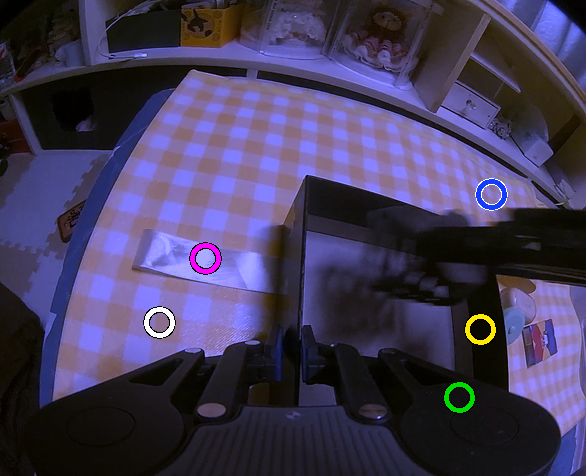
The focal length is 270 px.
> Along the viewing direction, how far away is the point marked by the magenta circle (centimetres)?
20.9 cm
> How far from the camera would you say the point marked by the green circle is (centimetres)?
5.8 cm
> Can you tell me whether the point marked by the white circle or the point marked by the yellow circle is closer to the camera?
the point marked by the white circle
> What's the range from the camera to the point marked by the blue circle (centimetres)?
35.6 cm
